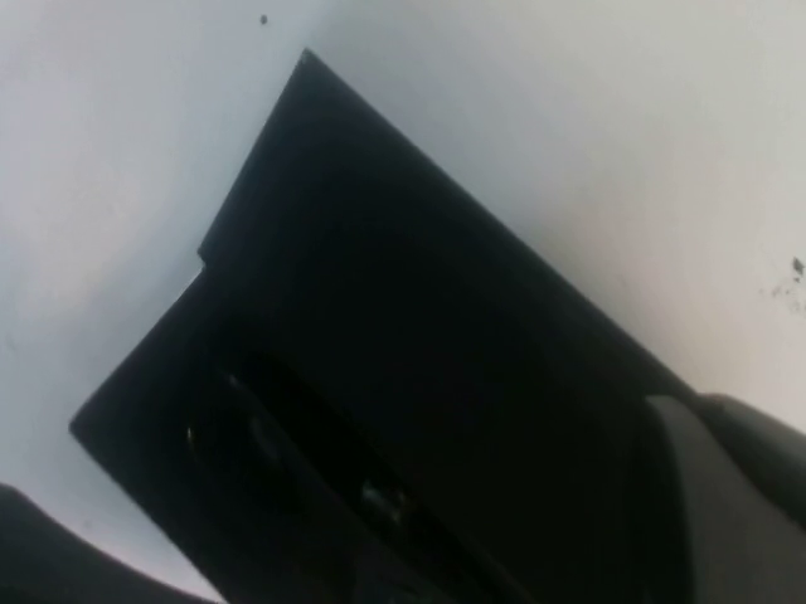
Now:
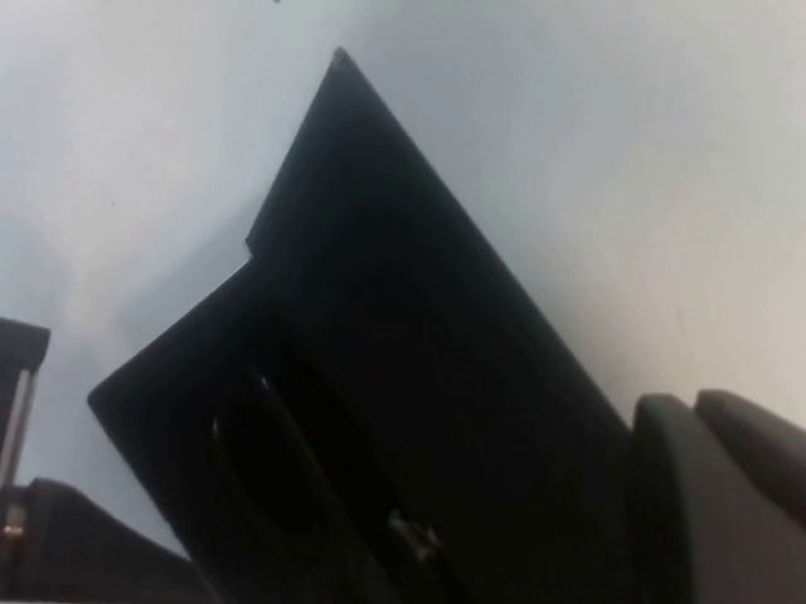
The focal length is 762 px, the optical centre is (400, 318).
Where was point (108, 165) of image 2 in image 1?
[102, 185]
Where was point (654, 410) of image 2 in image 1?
on the gripper
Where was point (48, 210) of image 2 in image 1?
[43, 229]
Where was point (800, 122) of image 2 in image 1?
[716, 124]
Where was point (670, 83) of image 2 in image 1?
[606, 96]
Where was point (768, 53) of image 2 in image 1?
[686, 68]
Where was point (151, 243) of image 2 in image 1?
[144, 254]
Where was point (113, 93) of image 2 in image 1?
[107, 121]
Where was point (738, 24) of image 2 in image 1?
[660, 45]
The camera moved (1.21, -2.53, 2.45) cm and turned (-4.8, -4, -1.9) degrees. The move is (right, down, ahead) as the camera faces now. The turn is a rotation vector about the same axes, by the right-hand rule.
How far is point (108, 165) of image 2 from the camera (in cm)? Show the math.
In image 1: (102, 185)
Lens distortion: small
With the camera's turn undone = (102, 185) rotated by (4.8, 4, 1.9) degrees = (162, 113)
Parallax in x = 162 - 108 = 54 px
Pixels from centre = 162 - 400 = -238 px
Depth = (focal length * move right - pixels from centre * move ahead) / parallax = (762 * 1.21 - (-238) * 2.45) / 54 = (922.02 - (-583.1)) / 54 = 1505.12 / 54 = 27.9 cm
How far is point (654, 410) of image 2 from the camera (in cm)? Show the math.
In image 1: it moves with the camera, so can't triangulate
Estimated depth: about 11.0 cm
